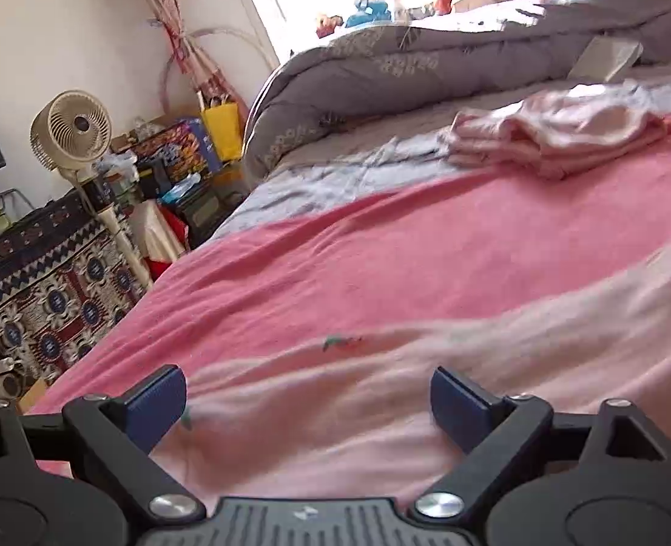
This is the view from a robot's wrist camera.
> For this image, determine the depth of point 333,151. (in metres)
Approximately 0.891 metres.
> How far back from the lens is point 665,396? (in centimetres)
Approximately 12.1 centimetres.
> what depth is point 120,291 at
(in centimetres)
Approximately 145.8 centimetres.
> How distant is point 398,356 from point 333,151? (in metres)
Approximately 0.748 metres.
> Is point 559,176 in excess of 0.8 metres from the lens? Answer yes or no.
No.
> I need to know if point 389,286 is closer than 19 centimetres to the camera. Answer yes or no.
No.
